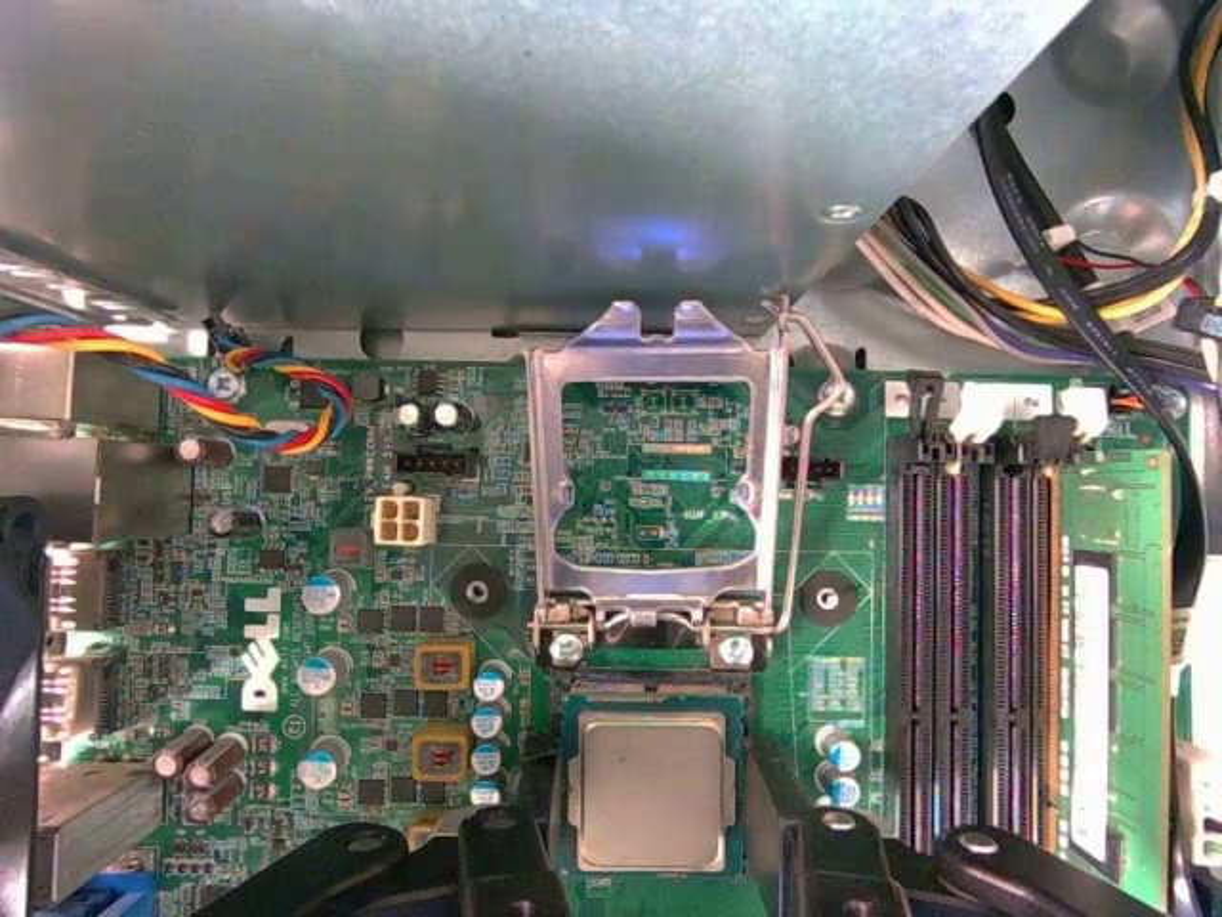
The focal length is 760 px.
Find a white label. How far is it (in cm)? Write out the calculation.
Position in the image: (1093, 581)
Endpoints: (1088, 854), (1093, 566)
Size in pixels = √((1093 − 1088)² + (854 − 566)²) = 288 px
Actual size ≈ 5.5 cm
Depth = focal length × actual size ÷ size in pixels = 760 × 5.5 ÷ 288 = 14.5 cm
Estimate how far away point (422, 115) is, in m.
0.07
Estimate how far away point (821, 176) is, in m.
0.09
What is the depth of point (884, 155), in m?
0.08
